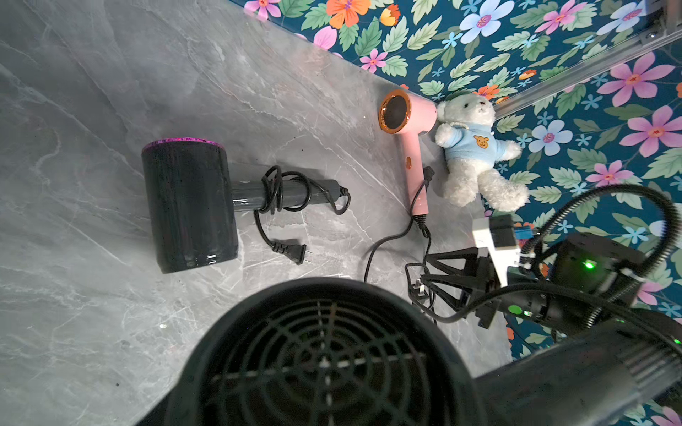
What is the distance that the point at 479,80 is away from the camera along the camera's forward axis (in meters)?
0.606

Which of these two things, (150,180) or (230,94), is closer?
(150,180)

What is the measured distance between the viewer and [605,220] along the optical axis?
1.916 ft

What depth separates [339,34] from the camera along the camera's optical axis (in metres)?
0.432

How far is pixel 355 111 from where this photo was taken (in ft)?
1.533

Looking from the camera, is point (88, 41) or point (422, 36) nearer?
point (88, 41)

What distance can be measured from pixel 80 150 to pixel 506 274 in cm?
50.6

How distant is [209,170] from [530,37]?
2.217 ft

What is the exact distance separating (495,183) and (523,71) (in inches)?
11.07

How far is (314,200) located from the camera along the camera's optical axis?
1.096 feet

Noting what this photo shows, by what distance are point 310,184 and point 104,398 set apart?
0.278 metres

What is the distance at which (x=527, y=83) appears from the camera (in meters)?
0.642

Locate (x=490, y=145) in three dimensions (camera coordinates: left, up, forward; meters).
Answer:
(-0.393, 0.158, 0.583)

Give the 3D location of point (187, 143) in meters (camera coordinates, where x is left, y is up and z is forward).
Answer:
(0.129, 0.060, 0.216)

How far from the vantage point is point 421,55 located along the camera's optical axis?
1.667ft

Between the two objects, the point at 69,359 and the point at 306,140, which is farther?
the point at 306,140

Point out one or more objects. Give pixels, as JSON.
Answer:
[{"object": "black dryer", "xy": [324, 354]}]

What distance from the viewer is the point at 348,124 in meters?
0.450
